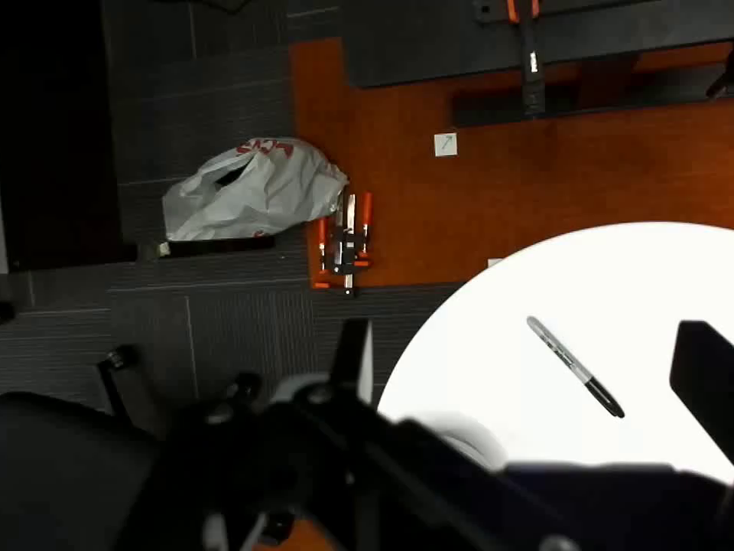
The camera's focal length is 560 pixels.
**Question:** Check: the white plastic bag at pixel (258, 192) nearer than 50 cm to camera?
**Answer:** nope

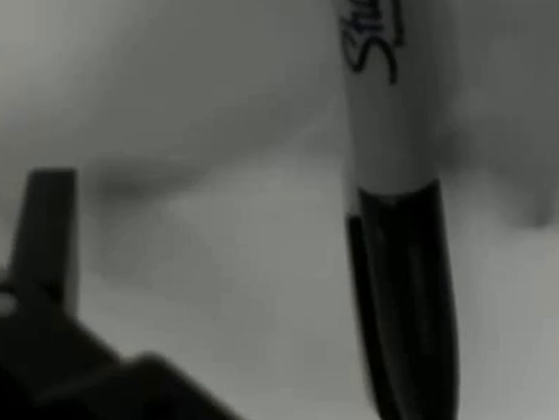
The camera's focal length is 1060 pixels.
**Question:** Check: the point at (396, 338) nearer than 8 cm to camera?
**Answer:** nope

